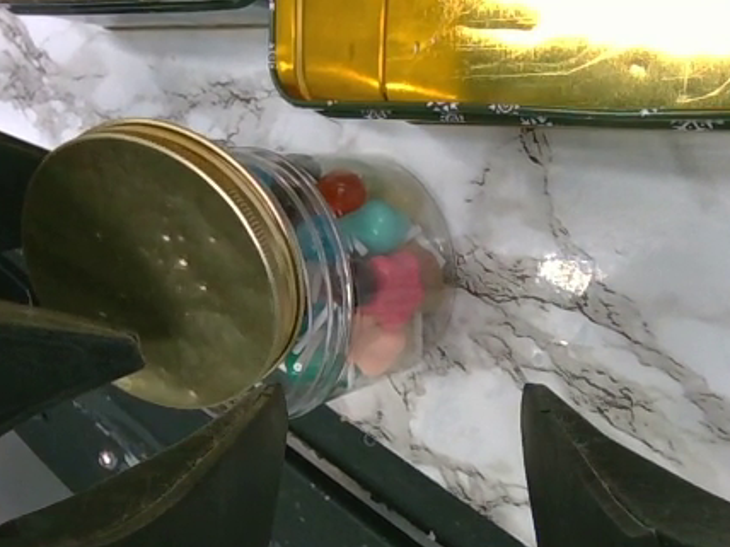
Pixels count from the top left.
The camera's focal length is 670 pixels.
For the fingers to line up with the lid at (154, 237), the hand should shift 2.5 inches left.
Taken left-right from the claw, the jar at (256, 266) is located 1.4 inches left.
Along the camera's viewing axis, the jar at (256, 266) is 6.4 inches out.
The range from the camera to the lid at (154, 237) is 6.8 inches.
